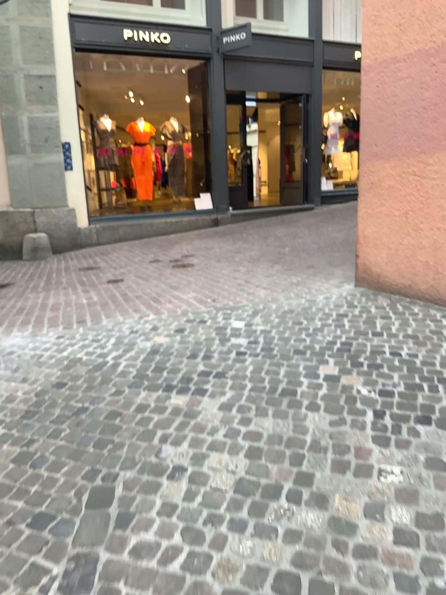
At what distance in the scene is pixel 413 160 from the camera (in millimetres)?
3834

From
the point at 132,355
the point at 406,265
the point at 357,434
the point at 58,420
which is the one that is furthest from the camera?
the point at 406,265

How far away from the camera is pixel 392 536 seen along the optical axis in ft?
5.88

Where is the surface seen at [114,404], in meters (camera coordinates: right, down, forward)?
(-0.60, 0.62, 2.76)

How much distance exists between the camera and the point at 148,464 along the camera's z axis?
2.27 meters

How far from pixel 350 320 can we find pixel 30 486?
241 cm

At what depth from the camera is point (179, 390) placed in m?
2.85

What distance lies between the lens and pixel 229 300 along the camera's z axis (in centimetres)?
432

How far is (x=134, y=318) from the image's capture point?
3.98 m

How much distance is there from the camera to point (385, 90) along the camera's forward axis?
3934 millimetres

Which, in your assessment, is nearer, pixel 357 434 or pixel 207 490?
pixel 207 490

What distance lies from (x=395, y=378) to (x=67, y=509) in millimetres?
1818

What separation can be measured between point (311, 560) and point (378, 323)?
216 centimetres

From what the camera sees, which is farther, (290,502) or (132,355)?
(132,355)

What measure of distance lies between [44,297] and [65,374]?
185cm

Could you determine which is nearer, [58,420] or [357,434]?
[357,434]

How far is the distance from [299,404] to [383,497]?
2.38 ft

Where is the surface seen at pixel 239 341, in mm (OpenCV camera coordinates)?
(118, 347, 3436)

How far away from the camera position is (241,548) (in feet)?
5.86

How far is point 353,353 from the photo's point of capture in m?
3.15

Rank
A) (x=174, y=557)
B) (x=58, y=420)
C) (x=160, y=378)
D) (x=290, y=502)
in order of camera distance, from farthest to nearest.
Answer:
(x=160, y=378), (x=58, y=420), (x=290, y=502), (x=174, y=557)

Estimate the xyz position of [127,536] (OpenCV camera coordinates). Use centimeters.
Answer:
(-35, 92, 188)

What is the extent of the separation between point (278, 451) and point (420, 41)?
10.2 ft
